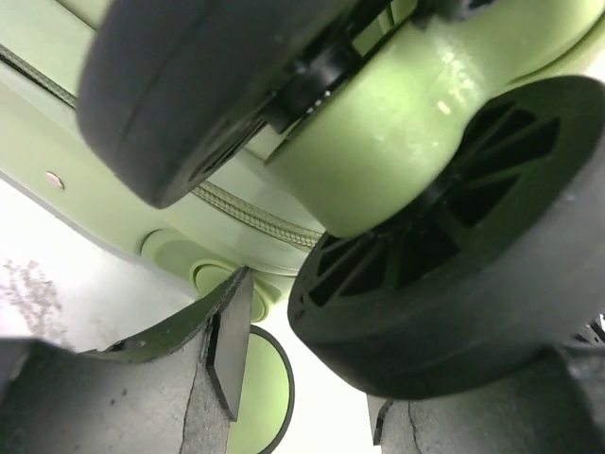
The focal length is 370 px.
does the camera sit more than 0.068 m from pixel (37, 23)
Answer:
yes
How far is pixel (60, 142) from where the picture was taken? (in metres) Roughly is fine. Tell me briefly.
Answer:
The z-distance from the camera to pixel (60, 142) is 0.16 m.
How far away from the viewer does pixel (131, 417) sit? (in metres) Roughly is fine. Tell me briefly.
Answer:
The camera is separated from pixel (131, 417) by 0.05 m.
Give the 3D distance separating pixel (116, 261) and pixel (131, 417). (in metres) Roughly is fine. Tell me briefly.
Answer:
A string stretched from pixel (116, 261) to pixel (131, 417) would measure 0.17 m.
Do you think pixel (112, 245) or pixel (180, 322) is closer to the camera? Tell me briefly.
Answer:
Of pixel (112, 245) and pixel (180, 322), the lower depth value goes to pixel (180, 322).
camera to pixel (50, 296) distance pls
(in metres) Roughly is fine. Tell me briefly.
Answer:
Seen from the camera, pixel (50, 296) lies at a depth of 0.18 m.
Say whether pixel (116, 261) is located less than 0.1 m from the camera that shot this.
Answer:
no
